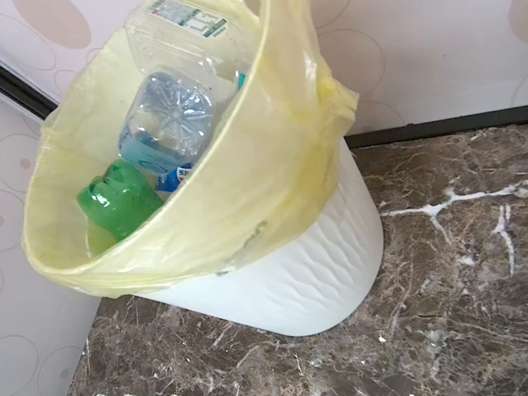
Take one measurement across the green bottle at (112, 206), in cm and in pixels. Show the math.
Real span ≈ 6.1 cm
Endpoints: (94, 223), (145, 177)
Span in pixels = √((145 - 94)² + (223 - 177)²) = 69 px
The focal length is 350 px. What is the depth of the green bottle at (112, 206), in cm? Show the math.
Depth = focal length · real span / span in pixels = 350 · 6.1 / 69 = 30.9 cm
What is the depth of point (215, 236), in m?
0.208
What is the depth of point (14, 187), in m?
0.652
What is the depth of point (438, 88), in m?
0.430
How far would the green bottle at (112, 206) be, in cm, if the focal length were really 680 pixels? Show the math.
Depth = focal length · real span / span in pixels = 680 · 6.1 / 69 = 60.1 cm
